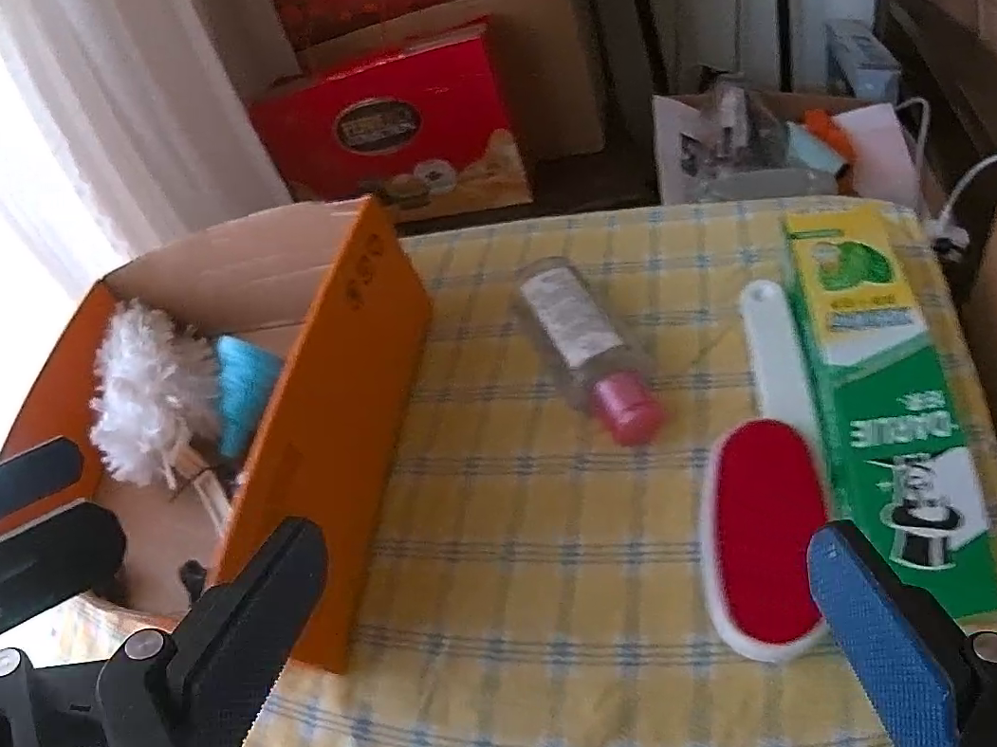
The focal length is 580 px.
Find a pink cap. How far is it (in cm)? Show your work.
Location: (632, 412)
Edge pixels: (602, 378), (652, 438)
Size in the image = sqrt((652 - 602)^2 + (438 - 378)^2) = 78 px
True size ≈ 3.8 cm
Distance = focal length * true size / size in the image = 580 * 3.8 / 78 = 28.3 cm
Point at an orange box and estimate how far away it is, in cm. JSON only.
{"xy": [347, 272], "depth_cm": 27.5}
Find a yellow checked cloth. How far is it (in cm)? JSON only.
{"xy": [543, 730], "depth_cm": 20.2}
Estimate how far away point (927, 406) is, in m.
0.21
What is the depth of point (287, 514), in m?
0.21
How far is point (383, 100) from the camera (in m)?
0.62
